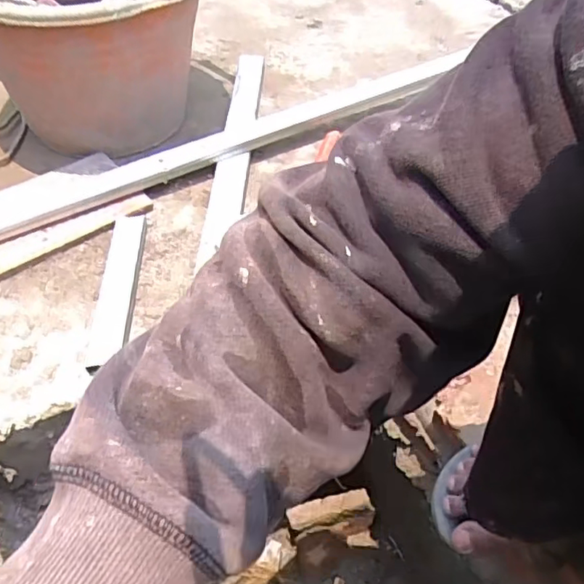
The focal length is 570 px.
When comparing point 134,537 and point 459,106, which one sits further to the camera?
point 459,106

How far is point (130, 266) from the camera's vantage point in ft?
1.847

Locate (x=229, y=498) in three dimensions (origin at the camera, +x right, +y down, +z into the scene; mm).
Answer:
(-23, 78, 217)

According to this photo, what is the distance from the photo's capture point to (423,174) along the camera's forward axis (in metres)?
0.220

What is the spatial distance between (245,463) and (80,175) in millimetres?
491

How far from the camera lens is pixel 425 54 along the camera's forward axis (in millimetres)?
890

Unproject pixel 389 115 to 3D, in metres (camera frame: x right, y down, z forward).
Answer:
(0.045, -0.081, 0.260)

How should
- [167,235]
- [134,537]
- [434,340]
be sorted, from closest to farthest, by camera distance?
1. [134,537]
2. [434,340]
3. [167,235]

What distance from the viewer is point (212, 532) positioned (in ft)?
0.680

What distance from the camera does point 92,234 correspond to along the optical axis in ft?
1.934

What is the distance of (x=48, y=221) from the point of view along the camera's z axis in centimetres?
58.2

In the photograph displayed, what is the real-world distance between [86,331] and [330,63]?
55.0 cm

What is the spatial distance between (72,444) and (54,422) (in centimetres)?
28.6

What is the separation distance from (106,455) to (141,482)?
0.017 m

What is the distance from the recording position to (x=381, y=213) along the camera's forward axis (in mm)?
235

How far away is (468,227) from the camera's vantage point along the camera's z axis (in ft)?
0.702

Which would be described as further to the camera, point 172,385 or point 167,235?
point 167,235

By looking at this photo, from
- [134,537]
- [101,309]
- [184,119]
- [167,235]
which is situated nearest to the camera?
[134,537]

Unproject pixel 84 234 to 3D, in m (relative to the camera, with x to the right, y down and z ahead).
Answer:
(-0.210, -0.059, 0.587)

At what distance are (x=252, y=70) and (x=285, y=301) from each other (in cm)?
62.8

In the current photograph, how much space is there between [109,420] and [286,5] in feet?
2.967

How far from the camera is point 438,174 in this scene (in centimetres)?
21.4
